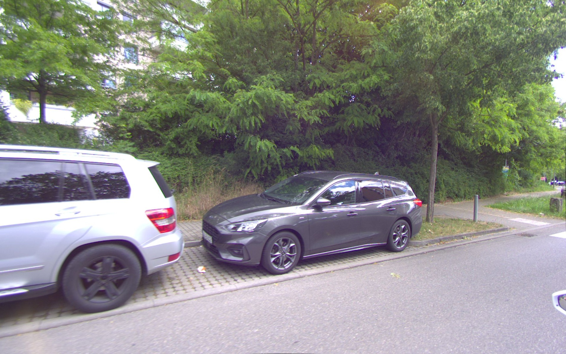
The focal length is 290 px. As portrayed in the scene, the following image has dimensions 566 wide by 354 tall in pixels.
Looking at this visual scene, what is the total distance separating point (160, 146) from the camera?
898 centimetres

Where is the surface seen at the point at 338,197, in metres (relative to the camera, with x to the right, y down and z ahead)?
(1.23, 0.42, 6.72)

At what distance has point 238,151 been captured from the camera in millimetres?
9057

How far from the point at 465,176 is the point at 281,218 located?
51.7ft

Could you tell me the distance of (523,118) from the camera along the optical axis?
13882mm

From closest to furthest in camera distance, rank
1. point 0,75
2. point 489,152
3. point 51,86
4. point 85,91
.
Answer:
1. point 0,75
2. point 85,91
3. point 51,86
4. point 489,152

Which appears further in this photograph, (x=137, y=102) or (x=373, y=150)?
(x=373, y=150)

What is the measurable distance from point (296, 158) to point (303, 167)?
0.61 meters

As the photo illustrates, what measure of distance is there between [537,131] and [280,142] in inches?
505

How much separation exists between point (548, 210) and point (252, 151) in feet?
39.1

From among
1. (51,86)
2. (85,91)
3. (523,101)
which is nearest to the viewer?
(85,91)

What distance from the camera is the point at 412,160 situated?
43.6 feet

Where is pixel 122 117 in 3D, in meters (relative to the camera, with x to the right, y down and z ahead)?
(-4.75, -1.74, 8.47)

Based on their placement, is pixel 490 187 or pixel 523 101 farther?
pixel 490 187

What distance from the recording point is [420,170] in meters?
12.7

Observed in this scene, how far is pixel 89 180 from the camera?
308 centimetres

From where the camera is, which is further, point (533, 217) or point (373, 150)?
point (373, 150)

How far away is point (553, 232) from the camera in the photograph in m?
7.93

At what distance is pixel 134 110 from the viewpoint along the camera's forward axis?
8627 millimetres

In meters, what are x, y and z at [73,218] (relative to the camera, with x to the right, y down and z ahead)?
(-2.11, 0.38, 2.90)

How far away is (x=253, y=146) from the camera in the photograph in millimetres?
7692

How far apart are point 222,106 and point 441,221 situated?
6679 mm

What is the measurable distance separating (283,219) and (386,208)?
90.3 inches
